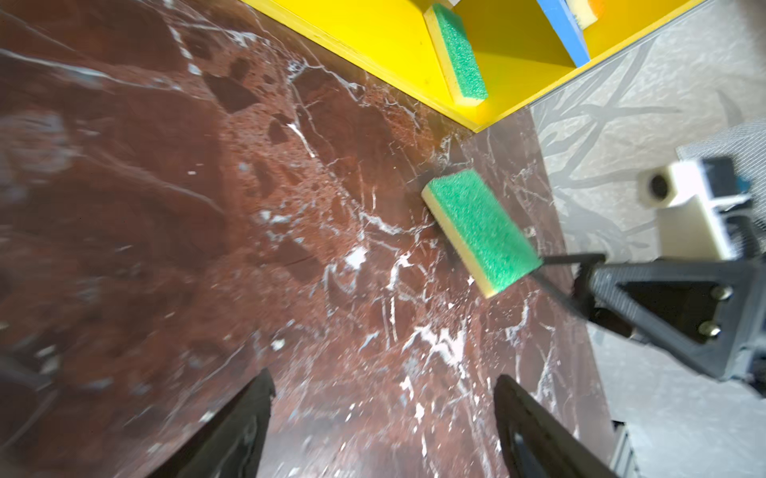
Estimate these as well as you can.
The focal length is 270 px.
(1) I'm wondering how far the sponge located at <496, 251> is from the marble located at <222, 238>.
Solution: 9 inches
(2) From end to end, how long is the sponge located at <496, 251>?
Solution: I'd guess 4 inches.
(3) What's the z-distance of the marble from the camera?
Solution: Around 6 inches.
